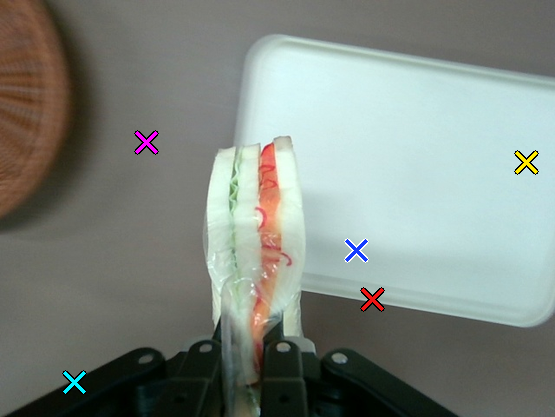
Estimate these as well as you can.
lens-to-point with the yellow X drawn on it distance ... 35.8 cm
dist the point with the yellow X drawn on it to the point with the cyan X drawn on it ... 42.9 cm
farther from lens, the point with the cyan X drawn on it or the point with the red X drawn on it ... the point with the red X drawn on it
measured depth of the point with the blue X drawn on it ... 37.8 cm
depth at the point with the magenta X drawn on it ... 37.2 cm
